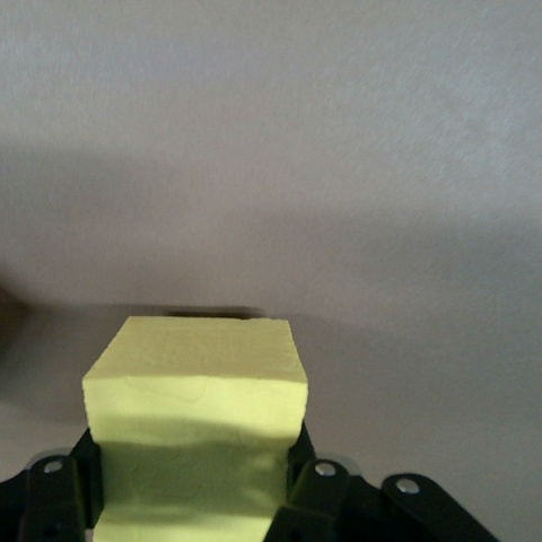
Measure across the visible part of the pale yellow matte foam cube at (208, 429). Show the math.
True size ≈ 6.0 cm
Edges: (92, 429), (299, 429)
Size in the image = 299 - 92 = 207 px
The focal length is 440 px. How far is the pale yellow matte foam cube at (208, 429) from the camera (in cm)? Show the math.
Distance from the camera = focal length × true size / size in the image = 440 × 6.0 / 207 = 12.8 cm
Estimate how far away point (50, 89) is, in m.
0.171
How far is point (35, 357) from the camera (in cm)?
20.4
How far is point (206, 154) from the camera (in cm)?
17.7
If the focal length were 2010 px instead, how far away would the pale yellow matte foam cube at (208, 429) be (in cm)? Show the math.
Distance from the camera = focal length × true size / size in the image = 2010 × 6.0 / 207 = 58.3 cm
